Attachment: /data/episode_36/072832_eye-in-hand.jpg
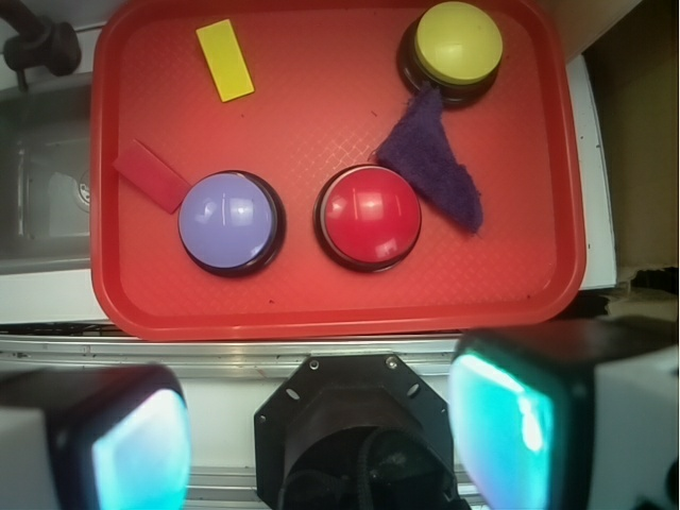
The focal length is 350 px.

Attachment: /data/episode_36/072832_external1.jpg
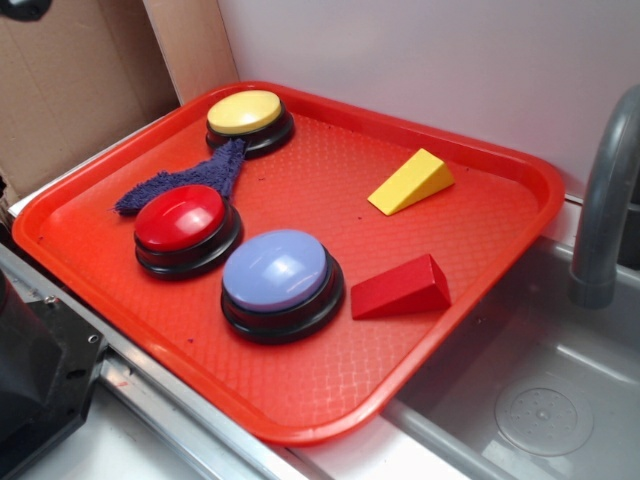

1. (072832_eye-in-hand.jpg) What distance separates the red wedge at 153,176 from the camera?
Close to 28.5 cm.
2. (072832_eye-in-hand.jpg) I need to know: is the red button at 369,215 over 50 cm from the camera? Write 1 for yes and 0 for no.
0
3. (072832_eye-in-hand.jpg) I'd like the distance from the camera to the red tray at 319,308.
The red tray at 319,308 sits about 29.1 cm away.
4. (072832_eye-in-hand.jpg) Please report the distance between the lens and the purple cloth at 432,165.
Roughly 28.0 cm from the viewpoint.
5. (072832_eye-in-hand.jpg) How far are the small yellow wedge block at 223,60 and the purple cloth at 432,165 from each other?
19.7 cm
